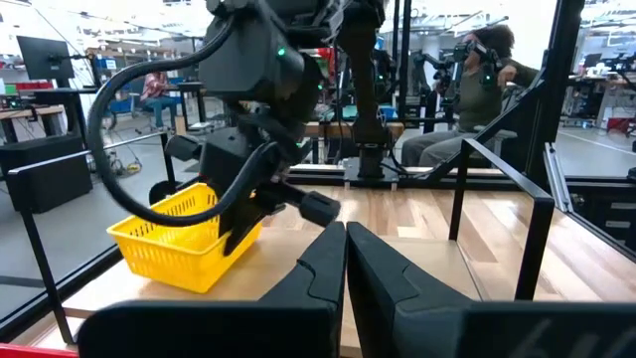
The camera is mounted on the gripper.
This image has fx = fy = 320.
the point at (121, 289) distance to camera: 332 mm
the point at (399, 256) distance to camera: 78 mm
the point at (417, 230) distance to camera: 540 mm
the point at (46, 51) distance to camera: 2942 mm
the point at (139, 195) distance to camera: 2794 mm
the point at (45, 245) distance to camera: 2055 mm
